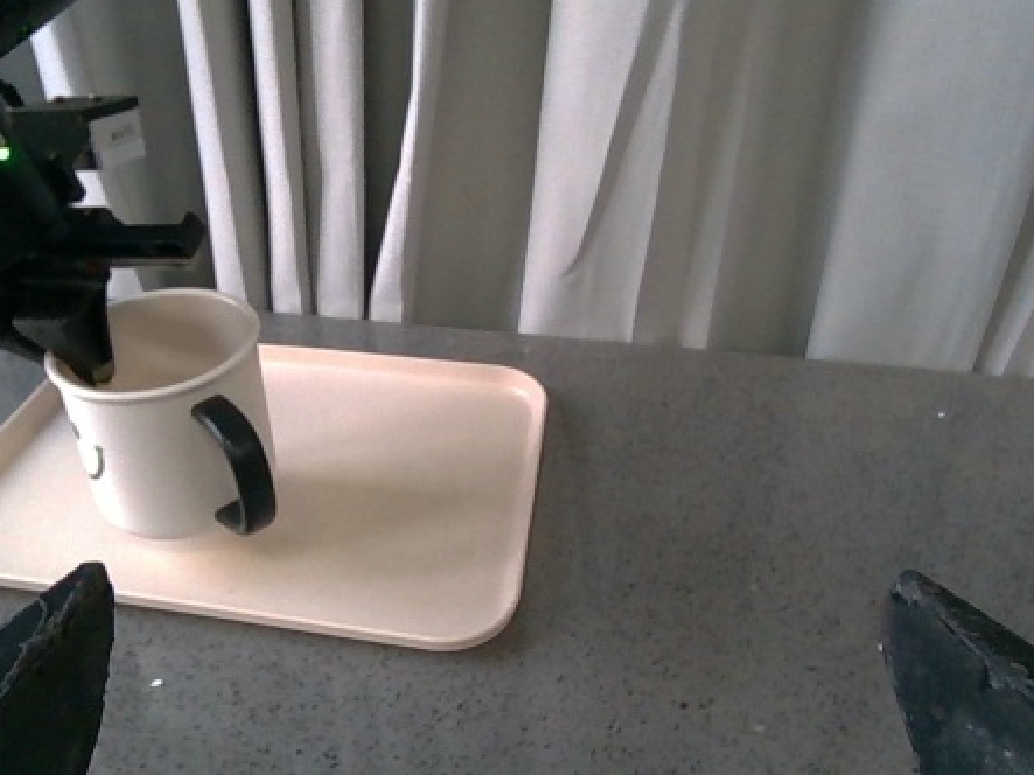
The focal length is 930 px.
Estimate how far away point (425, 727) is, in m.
0.37
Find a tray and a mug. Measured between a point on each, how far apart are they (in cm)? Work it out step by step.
Tray: at (393, 545), depth: about 46.2 cm
Mug: at (176, 433), depth: about 38.8 cm
Difference in the image plane: about 10.6 cm
Depth difference = 46.2 - 38.8 = 7.4 cm
Straight-line distance = sqrt(difference in the image plane^2 + depth difference^2) = sqrt(10.6^2 + 7.4^2) = 12.9 cm
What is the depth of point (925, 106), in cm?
49.8
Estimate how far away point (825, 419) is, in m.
0.55
